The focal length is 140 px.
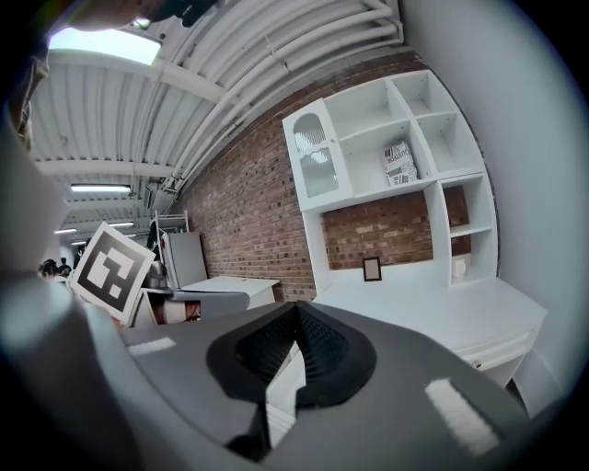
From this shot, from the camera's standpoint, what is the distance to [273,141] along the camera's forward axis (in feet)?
4.000

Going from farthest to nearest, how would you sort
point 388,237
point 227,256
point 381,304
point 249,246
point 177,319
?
point 227,256 > point 249,246 > point 388,237 > point 381,304 > point 177,319

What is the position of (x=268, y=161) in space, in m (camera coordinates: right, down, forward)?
(-0.271, -0.716, 1.275)

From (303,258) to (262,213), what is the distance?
607mm

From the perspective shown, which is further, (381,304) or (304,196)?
(304,196)

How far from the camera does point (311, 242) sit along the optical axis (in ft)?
2.659

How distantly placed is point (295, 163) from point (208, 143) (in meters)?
1.523

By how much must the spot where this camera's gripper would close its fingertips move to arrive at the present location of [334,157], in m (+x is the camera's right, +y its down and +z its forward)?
(0.207, -0.443, 0.543)

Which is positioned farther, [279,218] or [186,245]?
[186,245]

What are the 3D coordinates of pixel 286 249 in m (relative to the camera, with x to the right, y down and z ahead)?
(-0.082, 0.150, 1.264)

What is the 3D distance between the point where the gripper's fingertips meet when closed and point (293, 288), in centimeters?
125.3

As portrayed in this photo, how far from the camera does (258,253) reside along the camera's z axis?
57.49 inches

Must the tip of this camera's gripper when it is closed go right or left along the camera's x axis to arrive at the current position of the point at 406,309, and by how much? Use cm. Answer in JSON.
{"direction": "right", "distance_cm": 46.3}

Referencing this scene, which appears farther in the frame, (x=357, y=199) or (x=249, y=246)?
(x=249, y=246)

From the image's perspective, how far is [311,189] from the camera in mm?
738

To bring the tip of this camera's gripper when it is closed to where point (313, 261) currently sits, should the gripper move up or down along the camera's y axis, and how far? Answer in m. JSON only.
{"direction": "down", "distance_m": 0.112}

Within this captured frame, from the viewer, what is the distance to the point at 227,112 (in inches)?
52.77

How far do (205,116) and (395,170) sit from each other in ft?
7.466

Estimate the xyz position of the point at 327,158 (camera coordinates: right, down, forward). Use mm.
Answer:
(167, -395, 672)

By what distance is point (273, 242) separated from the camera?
1333 millimetres

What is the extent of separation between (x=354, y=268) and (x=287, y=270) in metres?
0.611

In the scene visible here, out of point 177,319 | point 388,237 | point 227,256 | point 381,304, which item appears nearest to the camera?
point 177,319

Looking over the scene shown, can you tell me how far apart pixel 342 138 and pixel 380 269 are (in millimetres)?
798

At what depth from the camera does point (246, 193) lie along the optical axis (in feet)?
4.842

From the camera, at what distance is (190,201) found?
2.390 m

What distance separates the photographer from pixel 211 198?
6.232 ft

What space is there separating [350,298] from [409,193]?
0.747 meters
